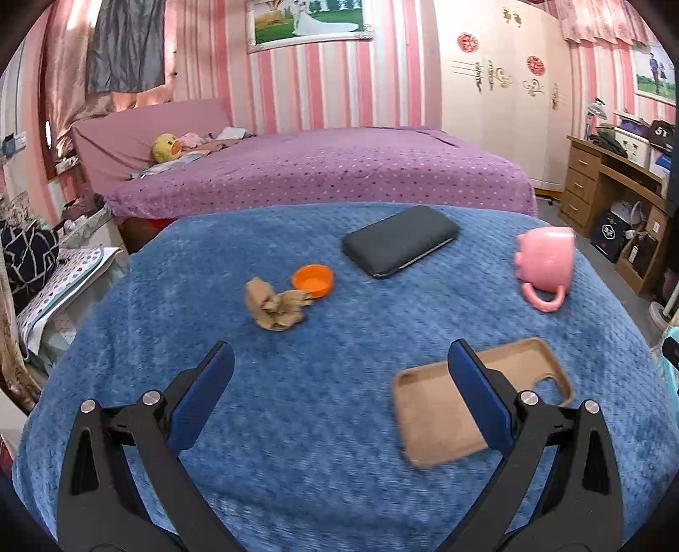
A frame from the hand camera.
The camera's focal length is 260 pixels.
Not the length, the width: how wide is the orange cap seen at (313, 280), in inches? Maybe 1.7 inches.
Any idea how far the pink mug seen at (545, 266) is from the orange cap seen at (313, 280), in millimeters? Best guess: 253 millimeters.
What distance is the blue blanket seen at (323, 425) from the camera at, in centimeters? Around 15.2 centimeters.
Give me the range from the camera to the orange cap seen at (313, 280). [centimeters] Roughly 27.3 centimeters.
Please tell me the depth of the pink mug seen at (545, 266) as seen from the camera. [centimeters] It's about 21.5 centimeters away.
